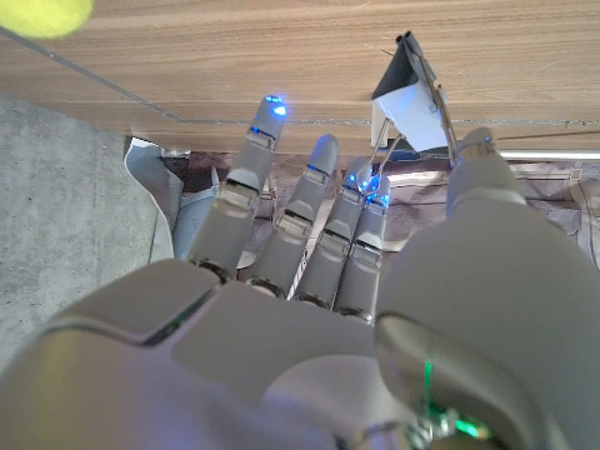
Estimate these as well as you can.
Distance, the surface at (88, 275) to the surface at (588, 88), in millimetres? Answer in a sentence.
That's roughly 906 millimeters.
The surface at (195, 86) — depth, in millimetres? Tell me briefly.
397 millimeters.
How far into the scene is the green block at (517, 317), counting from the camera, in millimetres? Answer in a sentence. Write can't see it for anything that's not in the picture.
can't see it
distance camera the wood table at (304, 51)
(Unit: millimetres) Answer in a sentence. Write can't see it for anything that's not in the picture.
I'd say 284 millimeters.
